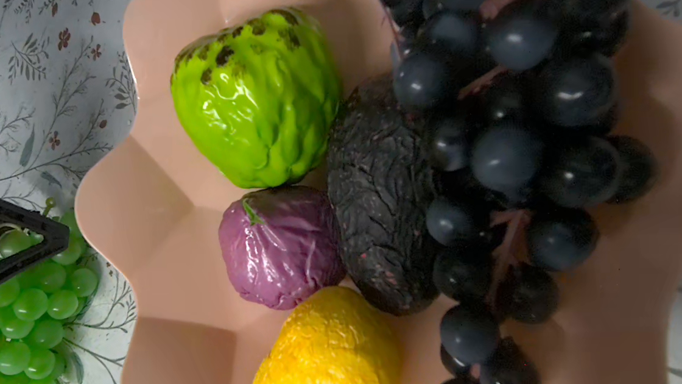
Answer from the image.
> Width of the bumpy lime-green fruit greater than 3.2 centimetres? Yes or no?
yes
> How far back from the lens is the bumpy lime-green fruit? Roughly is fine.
15 centimetres
